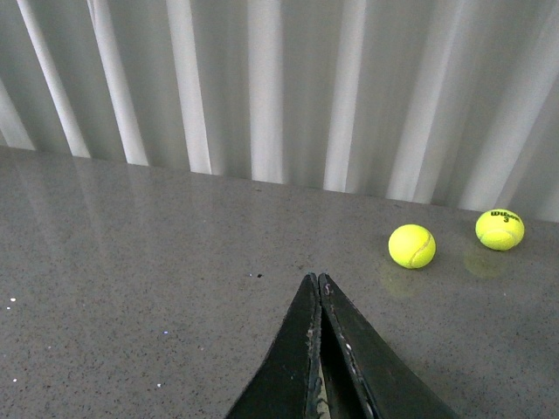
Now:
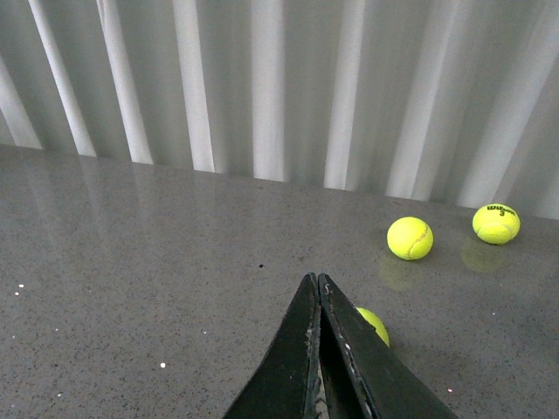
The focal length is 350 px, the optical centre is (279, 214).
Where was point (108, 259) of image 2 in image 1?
[103, 270]
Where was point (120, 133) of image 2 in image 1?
[114, 135]
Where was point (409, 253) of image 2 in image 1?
[411, 262]
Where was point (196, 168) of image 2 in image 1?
[192, 169]
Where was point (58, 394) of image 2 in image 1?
[51, 418]
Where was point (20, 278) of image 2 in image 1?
[12, 291]
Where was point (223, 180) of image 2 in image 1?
[220, 182]
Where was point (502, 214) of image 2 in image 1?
[506, 220]
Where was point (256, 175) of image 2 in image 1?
[254, 178]
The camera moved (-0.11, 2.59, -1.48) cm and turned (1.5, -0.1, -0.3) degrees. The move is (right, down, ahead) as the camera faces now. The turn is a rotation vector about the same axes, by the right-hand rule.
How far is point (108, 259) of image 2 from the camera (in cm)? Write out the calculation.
In image 1: (103, 270)
Lens distortion: small
With the camera's turn undone = (103, 270) rotated by (-1.5, 0.1, 0.3) degrees = (103, 278)
Disparity in y = 278 - 259 = 19 px
Pixels from centre = 278 - 214 = 64 px
Depth = (focal length · move down - pixels from centre · move ahead) / disparity = (350 · 2.59 - 64 · (-1.48)) / 19 = (906.5 - (-94.72)) / 19 = 1001.22 / 19 = 52.7 cm
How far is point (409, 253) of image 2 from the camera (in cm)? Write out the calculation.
In image 1: (411, 262)
Lens distortion: small
With the camera's turn undone = (411, 262) rotated by (-1.5, 0.1, 0.3) degrees = (412, 272)
Disparity in y = 272 - 253 = 19 px
Pixels from centre = 272 - 214 = 58 px
Depth = (focal length · move down - pixels from centre · move ahead) / disparity = (350 · 2.59 - 58 · (-1.48)) / 19 = (906.5 - (-85.84)) / 19 = 992.34 / 19 = 52.2 cm
